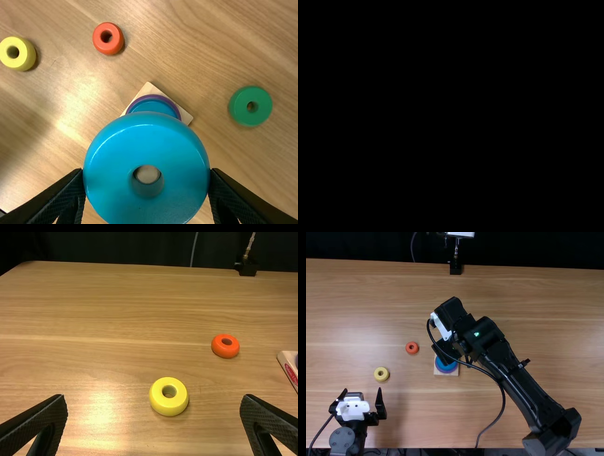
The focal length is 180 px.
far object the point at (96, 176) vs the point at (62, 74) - the point at (62, 74)
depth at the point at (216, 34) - 262 millimetres
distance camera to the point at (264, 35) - 259 millimetres
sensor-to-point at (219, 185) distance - 80 millimetres
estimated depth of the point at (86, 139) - 285 millimetres
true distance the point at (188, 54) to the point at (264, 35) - 113 millimetres
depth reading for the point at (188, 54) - 266 millimetres
